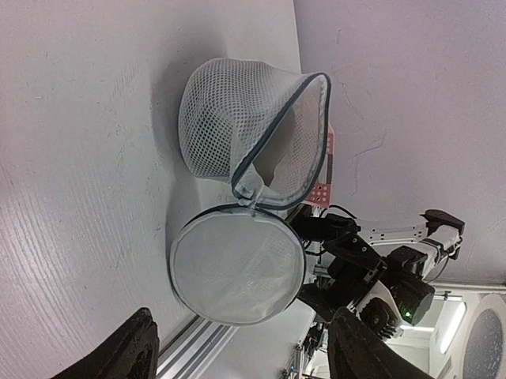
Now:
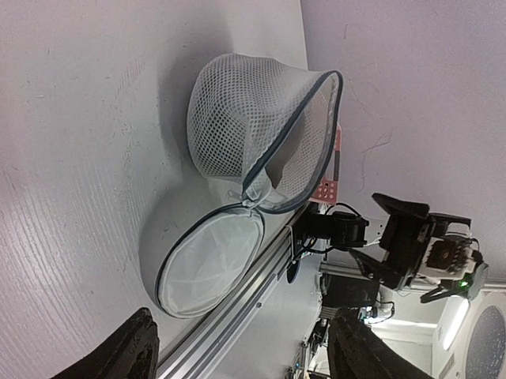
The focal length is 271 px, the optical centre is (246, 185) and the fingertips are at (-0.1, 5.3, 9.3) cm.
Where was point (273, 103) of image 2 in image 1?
[259, 104]
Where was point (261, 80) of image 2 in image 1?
[249, 83]
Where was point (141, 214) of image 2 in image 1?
[134, 212]
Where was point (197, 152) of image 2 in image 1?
[188, 153]
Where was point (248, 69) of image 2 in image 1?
[237, 72]
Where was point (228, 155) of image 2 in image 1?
[218, 154]
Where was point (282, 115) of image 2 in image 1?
[268, 115]
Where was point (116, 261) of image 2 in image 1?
[109, 258]
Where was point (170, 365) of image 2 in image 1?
[163, 362]
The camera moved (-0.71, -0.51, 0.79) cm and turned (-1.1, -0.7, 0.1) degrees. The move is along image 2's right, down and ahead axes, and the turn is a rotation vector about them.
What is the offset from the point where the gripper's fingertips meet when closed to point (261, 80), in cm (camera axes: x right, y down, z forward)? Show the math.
Match in image 1: (249, 83)
Lens distortion: small
Corrected for the turn = (249, 83) rotated by (1.1, 0.7, -0.1) degrees = (252, 77)
Parallax in x = 252 - 261 = -9 px, too small to triangulate
Depth by eye ~ 24.9 cm
Right of the camera ~ 1.4 cm
Down from the camera ~ -10.1 cm
Offset = (right, down, depth) - fingertips = (1.4, -10.1, 24.9) - (-0.1, 5.3, 9.3) = (1.5, -15.4, 15.6) cm
Between the fingers? no
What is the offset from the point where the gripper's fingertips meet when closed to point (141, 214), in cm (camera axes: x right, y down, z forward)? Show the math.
Match in image 1: (134, 212)
Lens distortion: small
Corrected for the turn = (134, 212) rotated by (1.1, 0.7, -0.1) degrees = (138, 207)
Parallax in y = 207 - 214 = -7 px, too small to triangulate
Depth by eye ~ 24.4 cm
Right of the camera ~ -10.0 cm
Down from the camera ~ 2.8 cm
Offset = (right, down, depth) - fingertips = (-10.0, 2.8, 24.4) - (-0.1, 5.3, 9.3) = (-9.9, -2.5, 15.1) cm
Between the fingers? no
